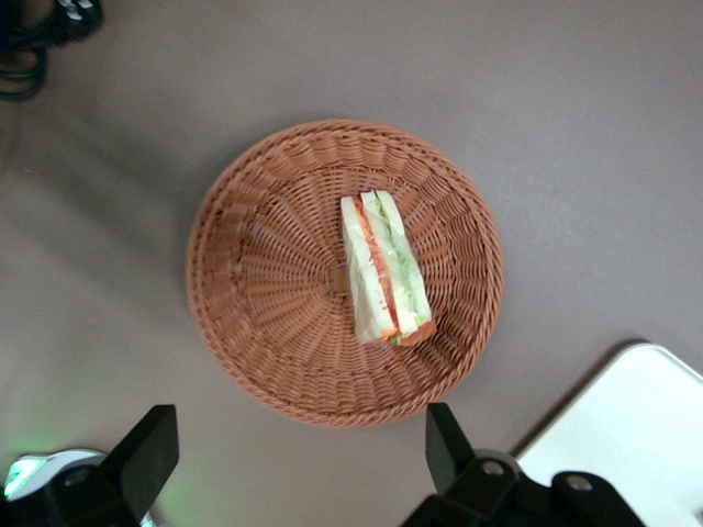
Q: Point to a sandwich.
A: (382, 267)
Q: At what distance from the camera does pixel (327, 29) appear? Answer in a sentence.
A: The camera is separated from pixel (327, 29) by 38.8cm.
Q: What's the distance from my viewpoint to the basket at (253, 275)? Answer in a sentence.
A: The distance between the camera and the basket at (253, 275) comes out to 43.4cm.
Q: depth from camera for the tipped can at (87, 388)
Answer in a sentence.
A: I don't see a tipped can.
